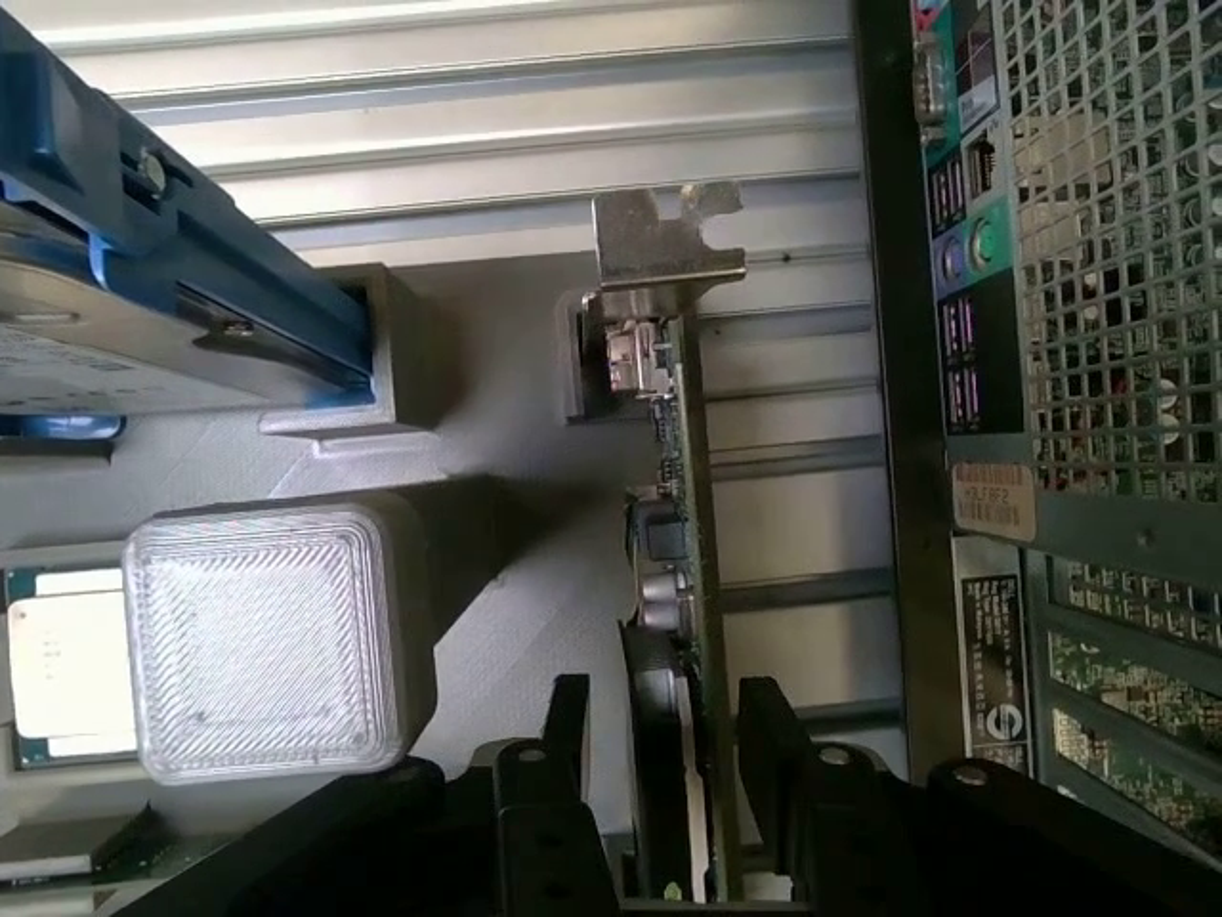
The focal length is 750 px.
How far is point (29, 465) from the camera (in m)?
0.210
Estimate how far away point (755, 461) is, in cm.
22.2
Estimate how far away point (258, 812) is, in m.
0.211
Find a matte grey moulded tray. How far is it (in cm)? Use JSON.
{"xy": [506, 411], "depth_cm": 21.8}
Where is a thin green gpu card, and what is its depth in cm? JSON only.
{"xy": [686, 478], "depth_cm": 13.8}
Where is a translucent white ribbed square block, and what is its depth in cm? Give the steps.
Pixel: (268, 642)
Edges: (275, 501), (300, 773)
Size in pixels = √((300 − 275)² + (773 − 501)²) = 273 px
Real size ≈ 2.8 cm
Distance from the camera = focal length × real size ÷ size in pixels = 750 × 2.8 ÷ 273 = 7.7 cm
